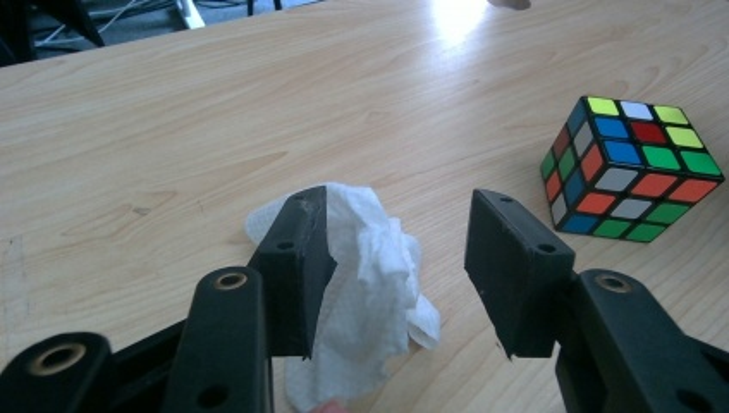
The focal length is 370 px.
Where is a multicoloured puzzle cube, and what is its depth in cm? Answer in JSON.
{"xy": [631, 169], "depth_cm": 17.7}
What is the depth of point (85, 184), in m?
0.227
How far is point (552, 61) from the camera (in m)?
0.340
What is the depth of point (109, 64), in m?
0.307
